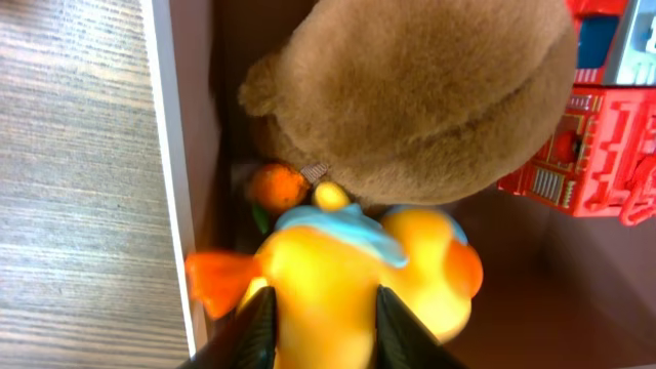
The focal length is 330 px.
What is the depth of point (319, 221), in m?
0.107
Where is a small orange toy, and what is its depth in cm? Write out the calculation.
Position in the image: (281, 186)
Edge pixels: (260, 205), (295, 170)
Apparent size = √((295 − 260)² + (205 − 170)²) = 49 px
True size ≈ 2.0 cm
Distance = focal length × true size / apparent size = 330 × 2.0 / 49 = 13.5 cm
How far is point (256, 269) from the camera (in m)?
0.093
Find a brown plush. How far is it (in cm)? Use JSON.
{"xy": [408, 93], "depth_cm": 10.1}
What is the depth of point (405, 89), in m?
0.100
